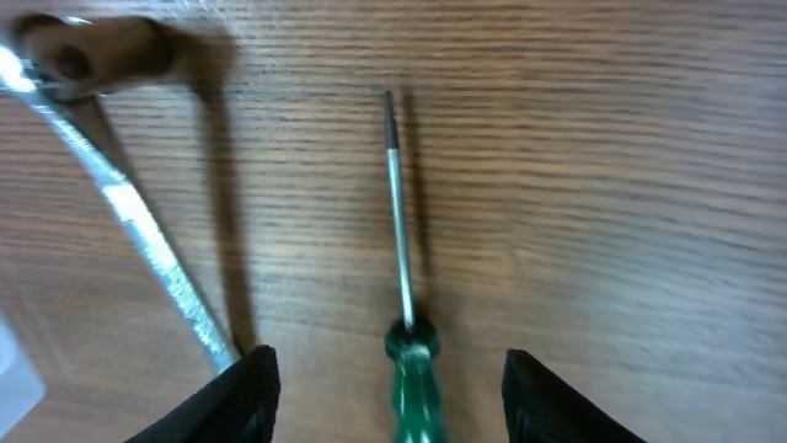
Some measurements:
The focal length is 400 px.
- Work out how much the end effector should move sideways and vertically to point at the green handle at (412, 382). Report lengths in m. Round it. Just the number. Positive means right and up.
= 0.01, -0.02
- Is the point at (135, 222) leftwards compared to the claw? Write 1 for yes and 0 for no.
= 1
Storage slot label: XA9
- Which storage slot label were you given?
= The storage slot label is XA9.
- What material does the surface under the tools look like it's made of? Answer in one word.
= Wood
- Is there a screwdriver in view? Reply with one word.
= Yes
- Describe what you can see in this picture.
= A screwdriver with a green handle and a dark tip lies between two black gripper fingers on a brown wood-grain surface, with a long silver metal tool and a brown cylindrical object to its left.
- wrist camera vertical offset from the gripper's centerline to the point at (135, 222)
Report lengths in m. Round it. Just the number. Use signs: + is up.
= 0.03
